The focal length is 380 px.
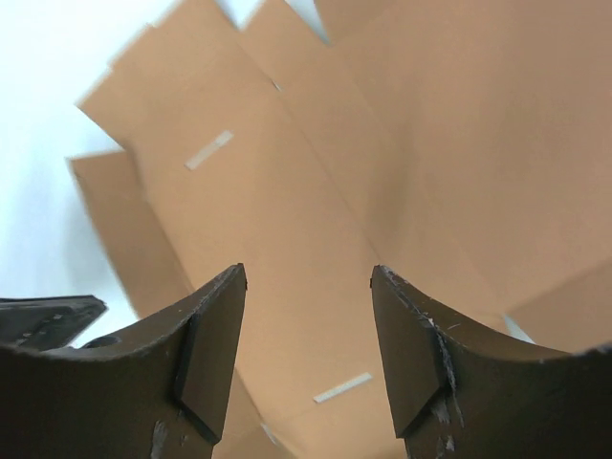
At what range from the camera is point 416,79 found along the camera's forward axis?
1.013 feet

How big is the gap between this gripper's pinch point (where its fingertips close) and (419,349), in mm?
69

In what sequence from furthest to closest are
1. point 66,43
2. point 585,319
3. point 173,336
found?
point 66,43 > point 585,319 > point 173,336

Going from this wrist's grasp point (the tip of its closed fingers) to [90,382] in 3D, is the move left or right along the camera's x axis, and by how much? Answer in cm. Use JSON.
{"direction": "left", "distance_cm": 2.8}

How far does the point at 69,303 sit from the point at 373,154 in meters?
0.268

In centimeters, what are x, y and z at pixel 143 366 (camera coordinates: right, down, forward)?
(-2.8, 2.3, 6.1)

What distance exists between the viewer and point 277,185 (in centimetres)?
35.3

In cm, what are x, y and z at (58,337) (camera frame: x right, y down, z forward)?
(-19.0, 8.2, 28.0)

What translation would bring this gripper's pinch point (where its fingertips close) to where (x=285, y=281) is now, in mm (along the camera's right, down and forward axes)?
(-24, 33, 201)

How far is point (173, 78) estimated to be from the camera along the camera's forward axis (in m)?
0.391

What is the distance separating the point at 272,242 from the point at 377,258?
0.100m

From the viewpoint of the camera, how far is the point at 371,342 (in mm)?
322

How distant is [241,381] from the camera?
14.42 inches

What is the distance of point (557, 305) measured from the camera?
273mm

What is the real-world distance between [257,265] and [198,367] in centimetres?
27.2

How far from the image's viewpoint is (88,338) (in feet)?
1.447

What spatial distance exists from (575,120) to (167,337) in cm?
30.9

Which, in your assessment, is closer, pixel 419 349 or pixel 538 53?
pixel 419 349

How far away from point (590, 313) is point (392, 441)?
183 millimetres

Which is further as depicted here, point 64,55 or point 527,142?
point 64,55

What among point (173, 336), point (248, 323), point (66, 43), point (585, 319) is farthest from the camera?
point (66, 43)

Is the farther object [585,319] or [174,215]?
[174,215]

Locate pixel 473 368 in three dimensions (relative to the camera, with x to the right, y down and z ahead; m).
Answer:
(0.025, 0.022, 0.058)

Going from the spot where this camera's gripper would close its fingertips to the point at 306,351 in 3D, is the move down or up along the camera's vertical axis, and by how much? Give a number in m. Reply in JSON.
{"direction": "down", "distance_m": 0.096}

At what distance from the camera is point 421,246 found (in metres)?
0.307

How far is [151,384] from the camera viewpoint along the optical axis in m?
0.064

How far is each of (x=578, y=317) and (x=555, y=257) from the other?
0.148 feet
